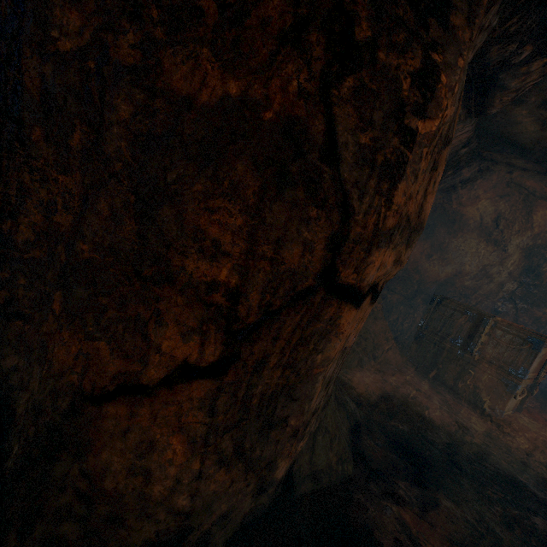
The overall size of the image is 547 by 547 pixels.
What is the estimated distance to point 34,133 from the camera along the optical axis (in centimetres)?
158

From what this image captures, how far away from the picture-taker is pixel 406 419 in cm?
396

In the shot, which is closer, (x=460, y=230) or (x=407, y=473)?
(x=407, y=473)

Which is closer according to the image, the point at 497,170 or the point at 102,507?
the point at 102,507

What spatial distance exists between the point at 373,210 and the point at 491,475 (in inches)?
156

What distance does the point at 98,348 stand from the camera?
53.5 inches

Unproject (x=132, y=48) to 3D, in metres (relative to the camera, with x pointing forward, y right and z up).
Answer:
(1.34, -0.69, 1.10)

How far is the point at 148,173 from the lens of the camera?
136 cm

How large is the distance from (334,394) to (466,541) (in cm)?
150

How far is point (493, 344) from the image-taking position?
5.51 m

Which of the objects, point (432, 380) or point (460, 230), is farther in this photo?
point (460, 230)

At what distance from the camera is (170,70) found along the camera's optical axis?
1.32 meters

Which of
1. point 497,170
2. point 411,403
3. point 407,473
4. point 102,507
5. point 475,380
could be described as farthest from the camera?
point 497,170

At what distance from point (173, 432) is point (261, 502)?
0.94 metres

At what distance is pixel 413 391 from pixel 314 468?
348 centimetres

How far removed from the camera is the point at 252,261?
1230 mm

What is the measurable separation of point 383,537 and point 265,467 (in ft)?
3.96

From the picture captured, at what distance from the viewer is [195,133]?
129 cm

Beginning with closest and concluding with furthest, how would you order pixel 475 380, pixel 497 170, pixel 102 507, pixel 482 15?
pixel 102 507, pixel 482 15, pixel 475 380, pixel 497 170

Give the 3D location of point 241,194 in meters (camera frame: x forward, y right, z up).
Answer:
(1.22, -0.14, 0.35)

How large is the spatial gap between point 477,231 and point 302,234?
10149mm

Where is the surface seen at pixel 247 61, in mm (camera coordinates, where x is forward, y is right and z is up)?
(1229, -117, 950)

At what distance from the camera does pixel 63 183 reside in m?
1.60
